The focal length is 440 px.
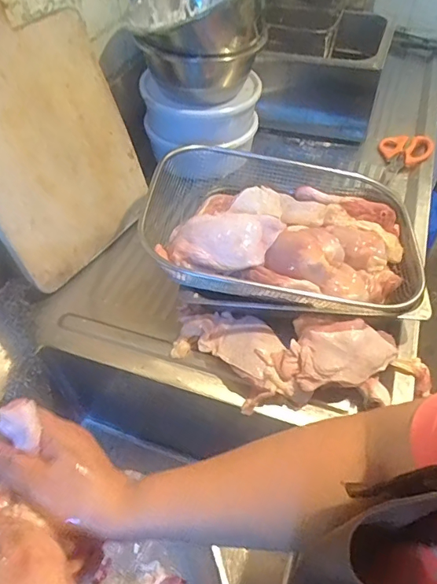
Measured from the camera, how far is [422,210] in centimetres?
76.3

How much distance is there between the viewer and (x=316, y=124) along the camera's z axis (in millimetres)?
930

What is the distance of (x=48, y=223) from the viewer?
0.602 meters

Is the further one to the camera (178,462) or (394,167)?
(394,167)

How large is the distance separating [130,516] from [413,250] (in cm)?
50.7

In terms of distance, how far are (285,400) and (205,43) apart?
527 millimetres

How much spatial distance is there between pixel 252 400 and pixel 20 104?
0.458 m

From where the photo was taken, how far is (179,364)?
22.18 inches

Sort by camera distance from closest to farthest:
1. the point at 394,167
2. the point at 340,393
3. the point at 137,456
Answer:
the point at 340,393 < the point at 137,456 < the point at 394,167

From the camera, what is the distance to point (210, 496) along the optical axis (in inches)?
12.35

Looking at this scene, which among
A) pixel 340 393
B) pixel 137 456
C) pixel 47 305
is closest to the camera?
pixel 340 393

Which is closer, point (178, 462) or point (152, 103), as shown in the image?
point (178, 462)

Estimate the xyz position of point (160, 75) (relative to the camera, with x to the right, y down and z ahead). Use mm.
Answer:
(-93, -349, 710)

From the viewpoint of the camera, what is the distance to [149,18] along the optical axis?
0.732m

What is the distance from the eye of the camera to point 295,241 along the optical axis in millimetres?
564

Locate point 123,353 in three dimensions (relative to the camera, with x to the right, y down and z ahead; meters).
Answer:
(-0.125, 0.081, 0.580)

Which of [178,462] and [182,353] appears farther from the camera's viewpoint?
[178,462]

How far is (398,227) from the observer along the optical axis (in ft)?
2.114

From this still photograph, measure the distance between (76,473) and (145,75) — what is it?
693 millimetres

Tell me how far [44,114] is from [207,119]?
266 mm

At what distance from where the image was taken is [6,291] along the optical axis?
0.560 m

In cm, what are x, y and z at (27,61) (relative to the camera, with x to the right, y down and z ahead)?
(-23.1, -27.9, 53.3)

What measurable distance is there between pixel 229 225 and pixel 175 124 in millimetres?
302
